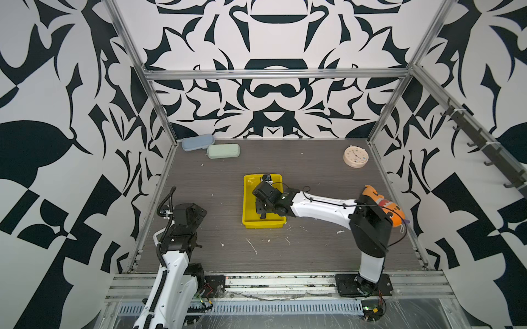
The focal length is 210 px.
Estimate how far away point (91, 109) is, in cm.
68.4
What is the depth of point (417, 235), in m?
0.908
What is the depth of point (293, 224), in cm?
90.7
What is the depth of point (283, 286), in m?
0.763
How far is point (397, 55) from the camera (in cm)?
91.0
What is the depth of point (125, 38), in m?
0.820
